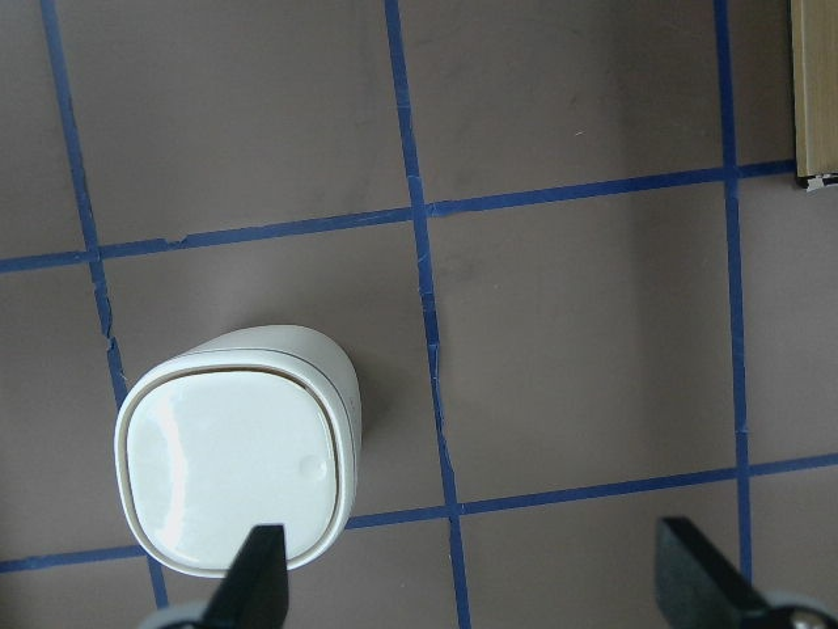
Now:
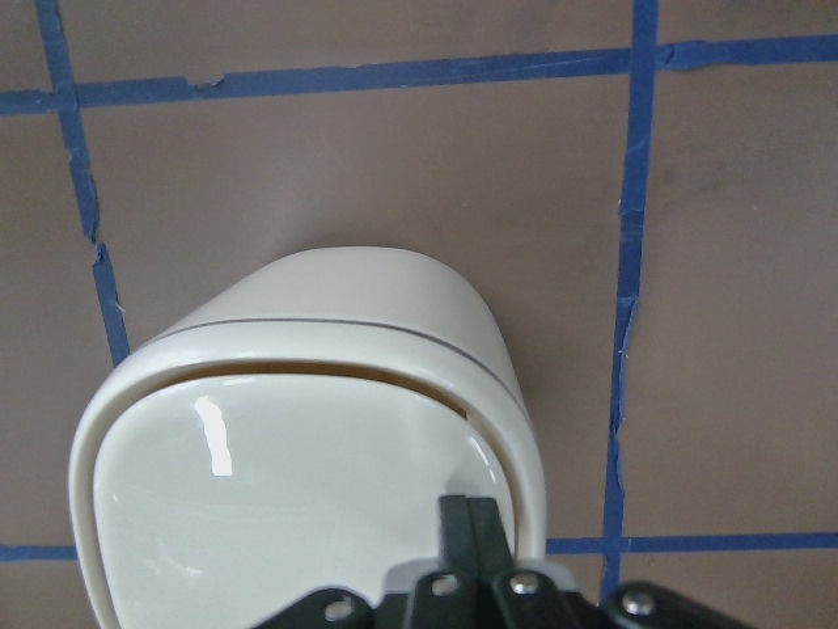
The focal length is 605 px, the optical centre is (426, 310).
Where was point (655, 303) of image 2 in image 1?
[449, 346]
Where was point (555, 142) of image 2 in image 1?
[377, 259]
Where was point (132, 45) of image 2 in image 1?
[133, 223]
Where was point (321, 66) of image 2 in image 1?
[241, 227]
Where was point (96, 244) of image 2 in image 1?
[109, 338]
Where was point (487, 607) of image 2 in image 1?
on the gripper
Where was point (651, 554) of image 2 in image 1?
[479, 514]
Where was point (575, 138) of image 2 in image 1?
[388, 256]
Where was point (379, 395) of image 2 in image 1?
[259, 379]
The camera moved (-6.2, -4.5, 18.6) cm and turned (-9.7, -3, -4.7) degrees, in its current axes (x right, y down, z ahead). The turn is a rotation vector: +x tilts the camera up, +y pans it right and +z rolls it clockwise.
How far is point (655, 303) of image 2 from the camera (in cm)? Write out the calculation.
Same point in image 1: (449, 346)
Lens distortion: small
Without the rotation = (449, 346) rotated by (9.7, 3, 4.7) degrees = (482, 246)
Disparity in x = 482 − 655 = -173 px
Pixels from centre = 482 − 426 = 56 px
Depth = (focal length × move right − pixels from centre × move ahead) ÷ disparity = (605 × (-6.2) − 56 × 18.6) ÷ (-173) = (-3751 − 1041.6) ÷ (-173) = -4792.6 ÷ (-173) = 27.7 cm
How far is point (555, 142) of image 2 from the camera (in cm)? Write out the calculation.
Same point in image 1: (377, 259)
Lens distortion: small
Without the rotation = (377, 259) rotated by (9.7, 3, 4.7) degrees = (417, 151)
Disparity in x = 417 − 555 = -138 px
Pixels from centre = 417 − 426 = -9 px
Depth = (focal length × move right − pixels from centre × move ahead) ÷ disparity = (605 × (-6.2) − (-9) × 18.6) ÷ (-138) = (-3751 − (-167.4)) ÷ (-138) = -3583.6 ÷ (-138) = 26.0 cm
